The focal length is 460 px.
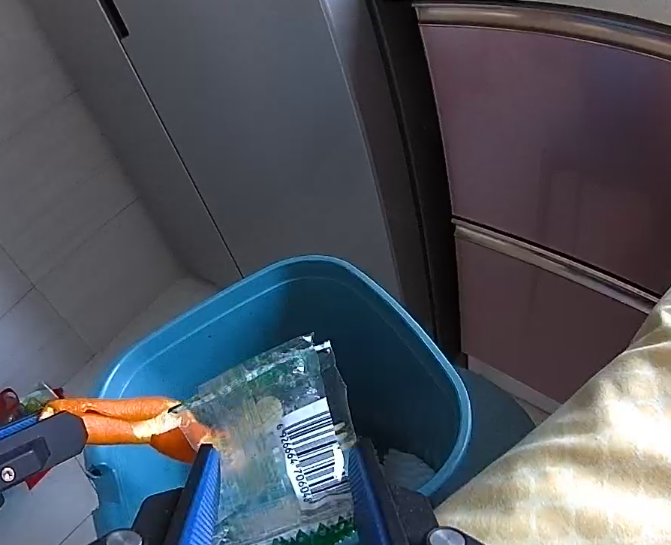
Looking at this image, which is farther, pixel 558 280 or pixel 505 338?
pixel 505 338

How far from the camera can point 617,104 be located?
40.0 cm

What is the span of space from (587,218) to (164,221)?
1.094m

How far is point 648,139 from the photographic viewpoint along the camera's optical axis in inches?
15.58

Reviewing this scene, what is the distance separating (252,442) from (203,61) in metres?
0.693

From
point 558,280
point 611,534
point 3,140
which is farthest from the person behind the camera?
point 3,140

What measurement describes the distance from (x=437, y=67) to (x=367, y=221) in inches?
10.00

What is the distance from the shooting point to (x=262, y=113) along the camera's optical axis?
2.196 ft

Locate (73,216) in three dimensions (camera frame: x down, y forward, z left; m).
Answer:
(-0.181, 1.148, 0.725)

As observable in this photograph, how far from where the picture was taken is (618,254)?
512 mm

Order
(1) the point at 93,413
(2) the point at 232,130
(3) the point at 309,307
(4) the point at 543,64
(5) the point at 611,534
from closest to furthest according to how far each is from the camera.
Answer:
(5) the point at 611,534 < (1) the point at 93,413 < (3) the point at 309,307 < (4) the point at 543,64 < (2) the point at 232,130

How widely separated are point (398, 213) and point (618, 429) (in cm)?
56.5

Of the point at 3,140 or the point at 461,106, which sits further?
the point at 3,140

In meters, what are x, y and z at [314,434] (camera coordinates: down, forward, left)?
(0.041, 0.113, 0.005)

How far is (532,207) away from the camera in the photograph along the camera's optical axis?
0.575 meters

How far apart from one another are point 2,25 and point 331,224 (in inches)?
39.41

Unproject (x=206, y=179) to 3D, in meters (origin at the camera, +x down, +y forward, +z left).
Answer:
(-0.201, 0.929, 0.263)

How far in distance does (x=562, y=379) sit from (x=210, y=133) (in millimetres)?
756

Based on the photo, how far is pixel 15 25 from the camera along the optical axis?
85.2 centimetres

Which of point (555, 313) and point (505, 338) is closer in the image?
point (555, 313)

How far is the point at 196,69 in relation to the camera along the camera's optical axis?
687mm

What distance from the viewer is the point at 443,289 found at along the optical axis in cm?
81.5

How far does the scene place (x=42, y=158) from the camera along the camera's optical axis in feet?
3.382
